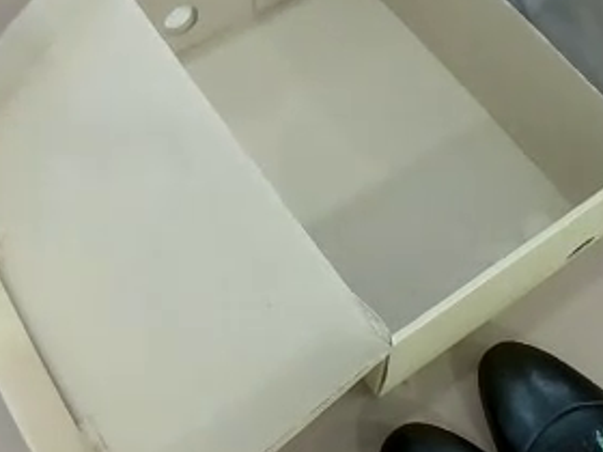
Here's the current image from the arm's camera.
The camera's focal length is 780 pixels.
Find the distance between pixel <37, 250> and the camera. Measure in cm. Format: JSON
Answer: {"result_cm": 53.6}
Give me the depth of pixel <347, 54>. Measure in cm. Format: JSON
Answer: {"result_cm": 63.3}
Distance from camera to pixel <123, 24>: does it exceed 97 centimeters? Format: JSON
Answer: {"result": false}
